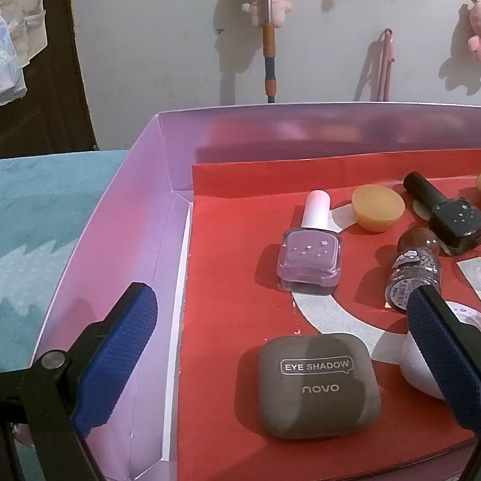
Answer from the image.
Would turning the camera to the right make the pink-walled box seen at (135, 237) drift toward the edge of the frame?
yes

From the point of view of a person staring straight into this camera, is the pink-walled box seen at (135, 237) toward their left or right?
right

